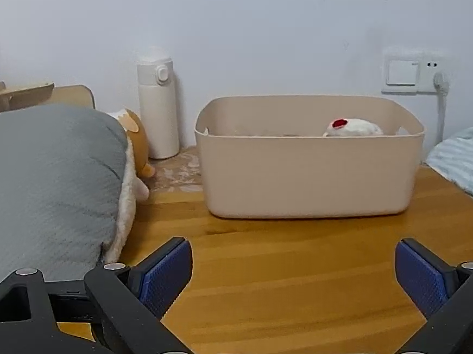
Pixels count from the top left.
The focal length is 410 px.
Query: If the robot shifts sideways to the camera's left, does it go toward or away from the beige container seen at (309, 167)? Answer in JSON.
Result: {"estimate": "away from"}
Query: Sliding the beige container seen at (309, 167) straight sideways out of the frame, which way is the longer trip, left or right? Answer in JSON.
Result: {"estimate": "left"}
